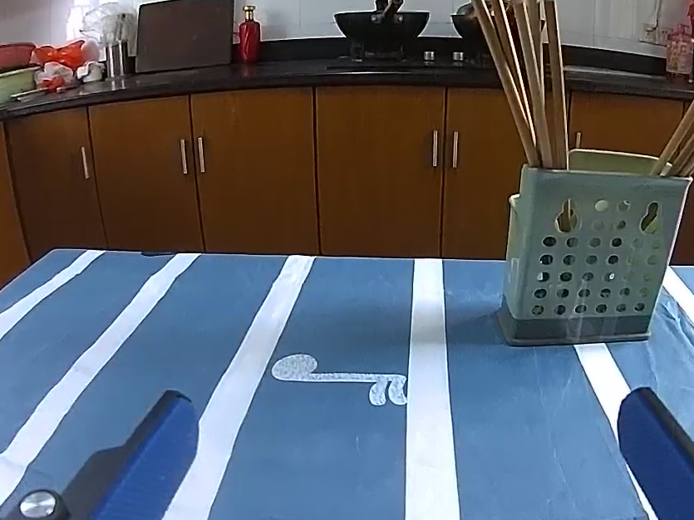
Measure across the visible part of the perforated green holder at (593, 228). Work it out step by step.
Actual span ≈ 15.5 cm
Edges: (586, 342), (604, 151)
Span in the image = sqrt((604 - 586)^2 + (342 - 151)^2) = 192 px
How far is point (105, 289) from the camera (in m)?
0.45
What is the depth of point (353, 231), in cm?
156.9
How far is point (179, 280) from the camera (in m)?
0.47
